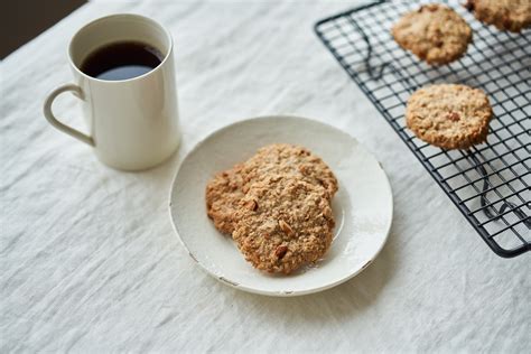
* **the round cookie near 283,224 width across:** 76 millimetres
* **dist the round cookie near 283,224 to the white ceramic plate near 346,206:** 72 millimetres
* **the white ceramic plate near 346,206 - width:** 171 millimetres
